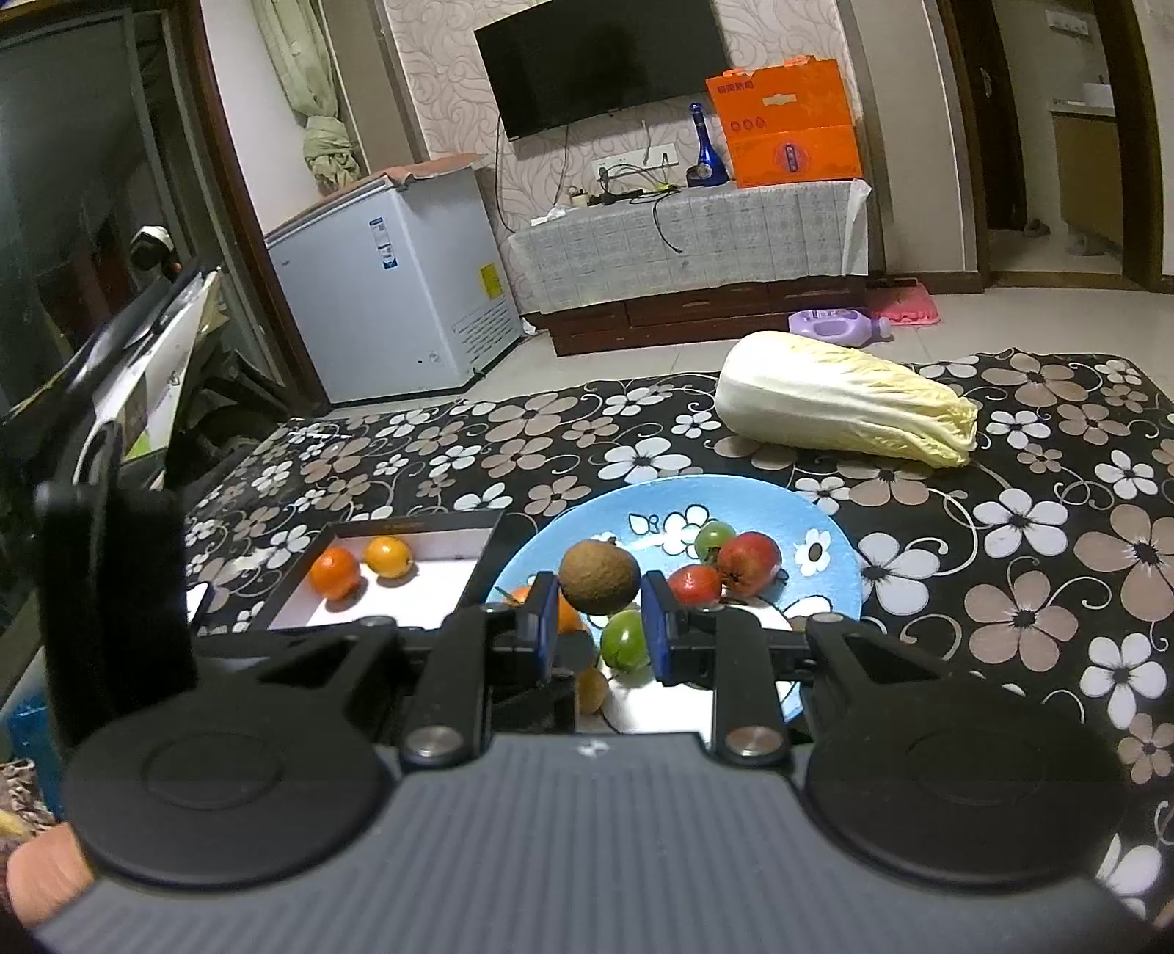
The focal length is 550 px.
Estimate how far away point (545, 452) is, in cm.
50.9
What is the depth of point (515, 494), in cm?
46.1
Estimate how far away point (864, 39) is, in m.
1.320
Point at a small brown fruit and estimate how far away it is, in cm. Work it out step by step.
Position in the image: (599, 577)
Edge pixels: (593, 615), (605, 542)
Size in the image = √((605 − 593)² + (615 − 542)²) = 74 px
Actual size ≈ 2.0 cm
Distance = focal length × actual size / size in the image = 550 × 2.0 / 74 = 14.9 cm
